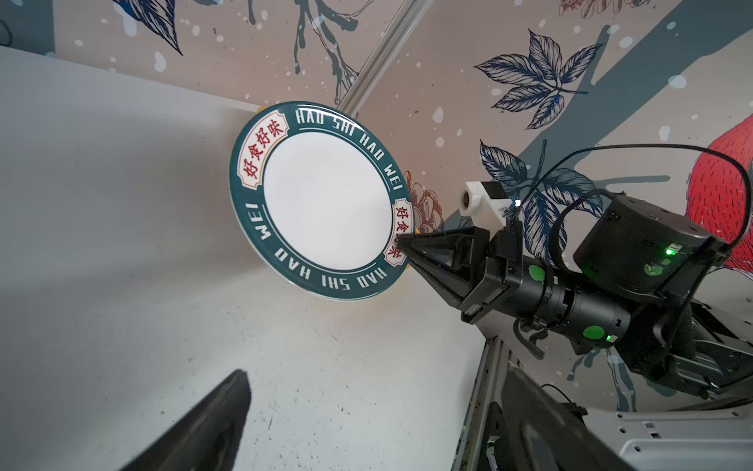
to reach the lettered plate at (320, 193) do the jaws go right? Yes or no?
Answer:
No
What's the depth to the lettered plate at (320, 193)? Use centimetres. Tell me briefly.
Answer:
About 24.4 centimeters from the camera.
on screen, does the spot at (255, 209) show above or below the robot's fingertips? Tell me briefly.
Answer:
The spot at (255, 209) appears above the robot's fingertips in the image.
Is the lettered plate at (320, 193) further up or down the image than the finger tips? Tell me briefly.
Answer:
The lettered plate at (320, 193) is further up in the image.
